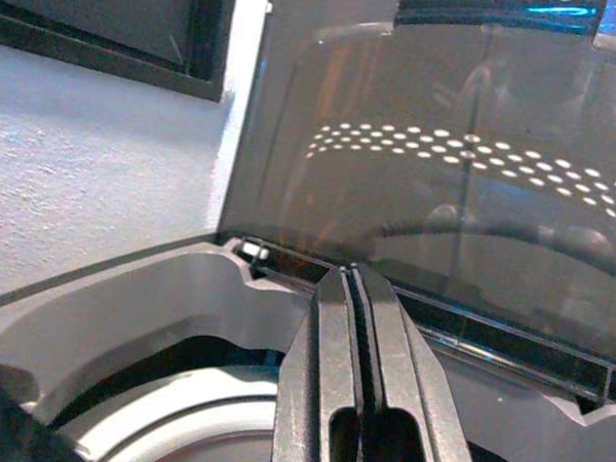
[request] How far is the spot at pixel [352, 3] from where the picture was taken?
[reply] About 37.7 cm from the camera.
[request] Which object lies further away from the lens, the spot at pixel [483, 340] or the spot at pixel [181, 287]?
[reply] The spot at pixel [181, 287].
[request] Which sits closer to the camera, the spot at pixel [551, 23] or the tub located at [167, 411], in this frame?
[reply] The spot at pixel [551, 23] is the nearer one.
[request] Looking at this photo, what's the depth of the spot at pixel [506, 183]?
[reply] 34.0 cm, roughly.
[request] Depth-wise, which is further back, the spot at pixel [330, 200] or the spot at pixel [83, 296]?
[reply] The spot at pixel [330, 200], I'd say.
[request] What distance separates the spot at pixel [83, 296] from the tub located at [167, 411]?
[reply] Best guess: 14.8 cm.
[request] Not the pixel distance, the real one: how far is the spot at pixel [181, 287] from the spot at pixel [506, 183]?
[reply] About 30.2 cm.
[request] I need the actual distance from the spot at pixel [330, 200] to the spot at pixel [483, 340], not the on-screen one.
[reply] Roughly 18.3 cm.
